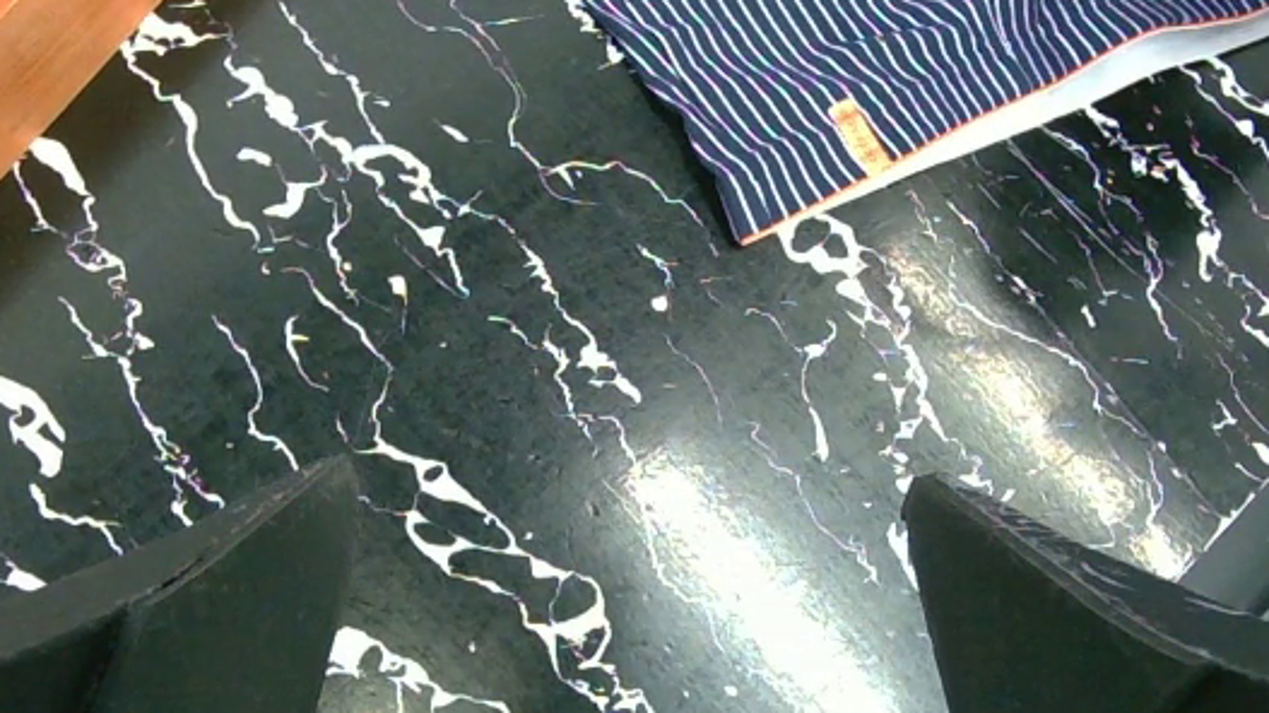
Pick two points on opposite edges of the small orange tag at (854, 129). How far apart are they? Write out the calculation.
True size ≈ 3.0 cm
Opposite edges: (839, 104), (881, 171)
Size in pixels = √((881 − 839)² + (171 − 104)²) = 79 px
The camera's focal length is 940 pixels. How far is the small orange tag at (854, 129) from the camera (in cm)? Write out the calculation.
Distance = focal length × true size ÷ size in pixels = 940 × 3.0 ÷ 79 = 35.7 cm
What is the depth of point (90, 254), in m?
0.310
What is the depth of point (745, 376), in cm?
33.1
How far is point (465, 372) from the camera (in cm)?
31.8
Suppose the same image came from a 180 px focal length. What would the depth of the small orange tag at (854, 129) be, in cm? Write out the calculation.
Distance = focal length × true size ÷ size in pixels = 180 × 3.0 ÷ 79 = 6.8 cm
